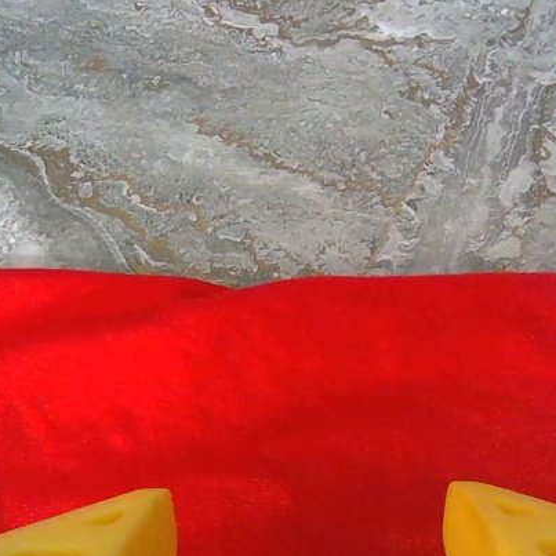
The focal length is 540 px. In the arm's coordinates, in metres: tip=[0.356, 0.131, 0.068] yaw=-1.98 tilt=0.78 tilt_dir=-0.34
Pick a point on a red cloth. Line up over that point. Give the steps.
Red cloth: pixel (309, 414)
Where the gripper would land: (323, 507)
Offset right in the picture: about -0.002 m
Offset up in the picture: about 0.023 m
Picture right, in the arm's axes = (cos(yaw), sin(yaw)) = (cos(-1.98), sin(-1.98)) = (-0.398, -0.917)
Picture up, in the arm's axes = (-sin(yaw), cos(yaw)) = (0.917, -0.398)
Move = offset right * picture right + offset up * picture up = -0.002 * (-0.398, -0.917) + 0.023 * (0.917, -0.398) = (0.022, -0.007) m
New position = tip + move = (0.356, 0.131) + (0.022, -0.007) = (0.378, 0.124) m
Length of the move = sqrt(0.022^2 + (-0.007)^2) = 0.023 m
Lined up before the move (within 0.02 m)? 0.023 >= 0.02, so no
